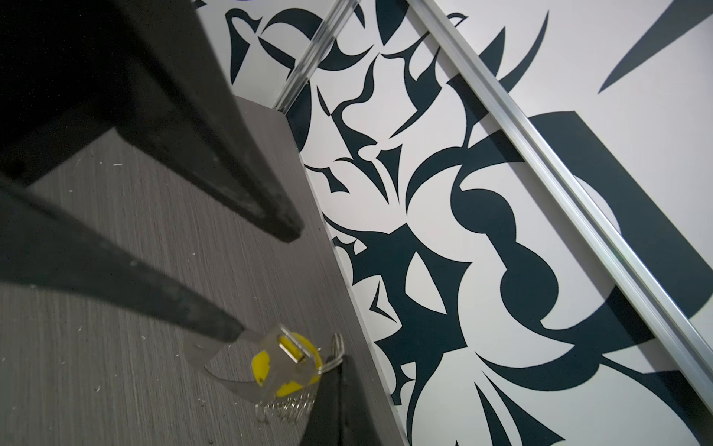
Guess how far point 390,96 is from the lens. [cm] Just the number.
53.0
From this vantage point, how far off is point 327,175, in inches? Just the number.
25.7
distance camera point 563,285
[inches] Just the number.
13.8
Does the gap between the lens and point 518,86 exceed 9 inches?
Yes
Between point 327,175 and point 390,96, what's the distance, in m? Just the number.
0.232
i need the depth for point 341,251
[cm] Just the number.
61.9
